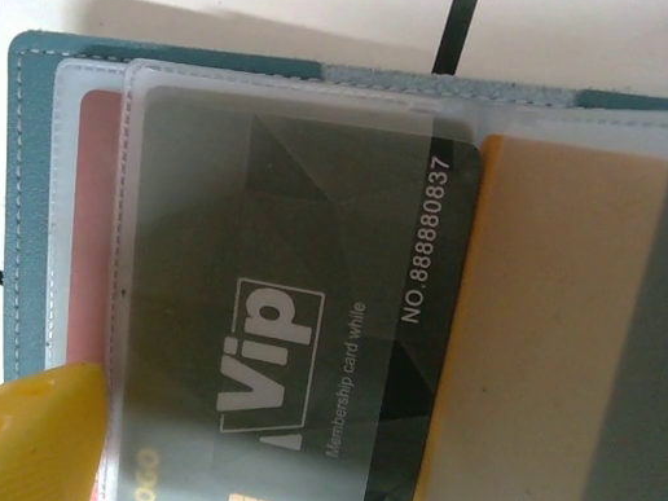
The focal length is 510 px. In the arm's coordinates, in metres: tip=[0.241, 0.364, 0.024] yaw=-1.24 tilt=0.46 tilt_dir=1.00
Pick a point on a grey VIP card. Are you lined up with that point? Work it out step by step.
Grey VIP card: at (289, 310)
Going straight down, the gripper lands at: (286, 387)
Offset right in the image: about 0.001 m
Offset up in the image: about 0.015 m
Image right, in the arm's axes = (cos(yaw), sin(yaw)) = (cos(-1.24), sin(-1.24)) = (0.325, -0.946)
Image up, in the arm's axes = (-sin(yaw), cos(yaw)) = (0.946, 0.325)
Move = offset right * image right + offset up * image up = 0.001 * (0.325, -0.946) + 0.015 * (0.946, 0.325) = (0.015, 0.004) m
Target = tip + move = (0.241, 0.364) + (0.015, 0.004) = (0.256, 0.368) m
Distance to move = sqrt(0.015^2 + 0.004^2) = 0.016 m
Lined up (within 0.02 m)? 0.016 < 0.02, so yes
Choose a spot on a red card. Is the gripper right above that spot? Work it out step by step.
Red card: at (95, 232)
Going straight down, the gripper lands at: (286, 387)
Offset right in the image: about -0.036 m
Offset up in the image: about 0.028 m
Image right, in the arm's axes = (cos(yaw), sin(yaw)) = (cos(-1.24), sin(-1.24)) = (0.325, -0.946)
Image up, in the arm's axes = (-sin(yaw), cos(yaw)) = (0.946, 0.325)
Move = offset right * image right + offset up * image up = -0.036 * (0.325, -0.946) + 0.028 * (0.946, 0.325) = (0.015, 0.043) m
Target = tip + move = (0.241, 0.364) + (0.015, 0.043) = (0.256, 0.407) m
Distance to move = sqrt(0.015^2 + 0.043^2) = 0.046 m
Lined up (within 0.02 m)? 0.046 >= 0.02, so no
